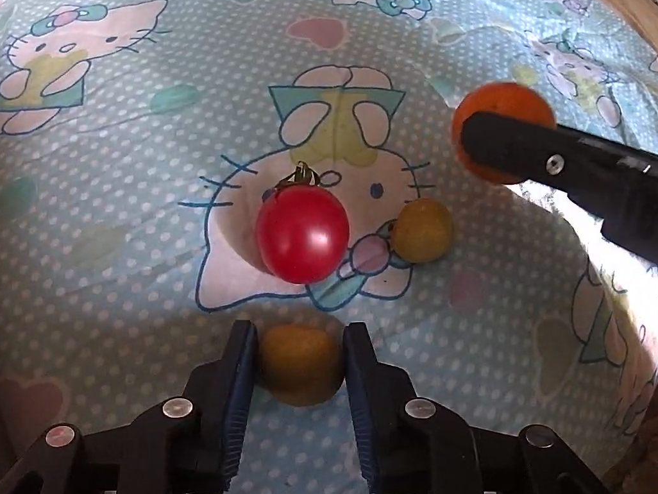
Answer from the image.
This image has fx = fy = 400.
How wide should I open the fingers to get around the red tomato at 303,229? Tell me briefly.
Best guess: 3.0 centimeters.
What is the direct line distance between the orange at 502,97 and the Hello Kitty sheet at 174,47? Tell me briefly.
The distance is about 15.4 centimeters.
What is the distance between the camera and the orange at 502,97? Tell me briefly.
Estimated at 12.6 centimeters.
